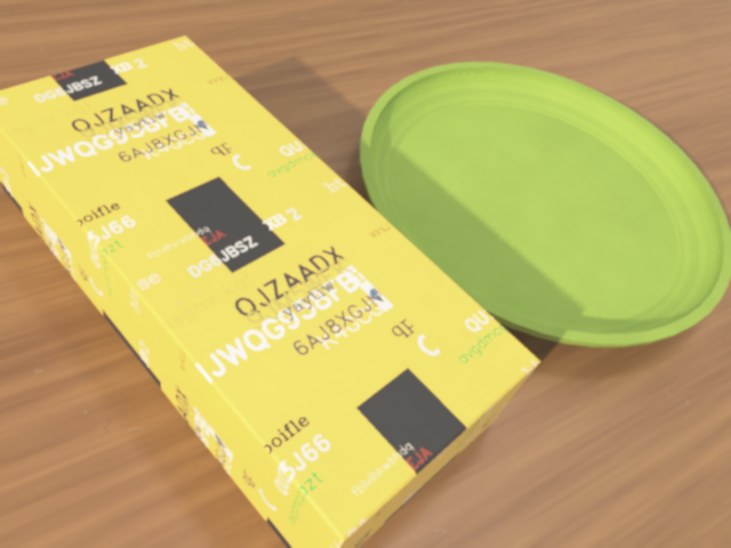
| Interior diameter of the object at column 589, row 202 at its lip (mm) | 186 millimetres |
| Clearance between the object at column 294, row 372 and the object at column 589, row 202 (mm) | 19 millimetres |
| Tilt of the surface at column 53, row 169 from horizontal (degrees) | 0° |
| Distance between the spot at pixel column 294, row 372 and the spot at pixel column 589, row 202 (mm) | 218 millimetres |
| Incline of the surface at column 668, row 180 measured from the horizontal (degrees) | 36° |
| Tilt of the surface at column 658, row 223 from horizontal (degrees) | 0° |
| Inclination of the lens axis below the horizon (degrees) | 50° |
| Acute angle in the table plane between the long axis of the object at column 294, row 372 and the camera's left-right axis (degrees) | 47° |
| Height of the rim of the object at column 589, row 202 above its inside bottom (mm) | 15 millimetres |
